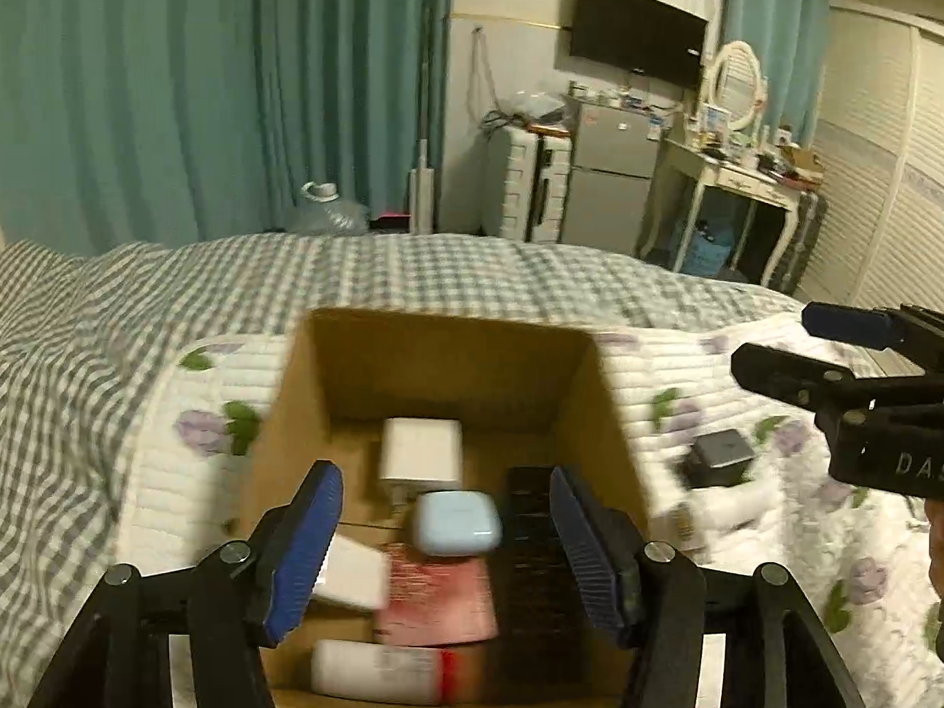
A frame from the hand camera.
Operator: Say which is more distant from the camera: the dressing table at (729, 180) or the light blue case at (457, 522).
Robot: dressing table
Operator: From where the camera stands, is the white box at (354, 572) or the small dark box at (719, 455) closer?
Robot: white box
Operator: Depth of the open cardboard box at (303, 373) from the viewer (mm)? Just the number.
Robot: 245
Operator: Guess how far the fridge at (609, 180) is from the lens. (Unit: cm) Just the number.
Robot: 162.7
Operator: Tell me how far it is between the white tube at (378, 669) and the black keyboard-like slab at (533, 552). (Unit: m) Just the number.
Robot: 0.122
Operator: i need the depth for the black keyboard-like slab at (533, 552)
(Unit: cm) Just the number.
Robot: 24.8
